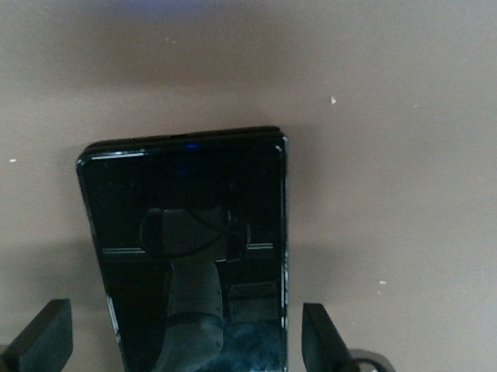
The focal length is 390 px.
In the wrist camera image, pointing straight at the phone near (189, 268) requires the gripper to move up.
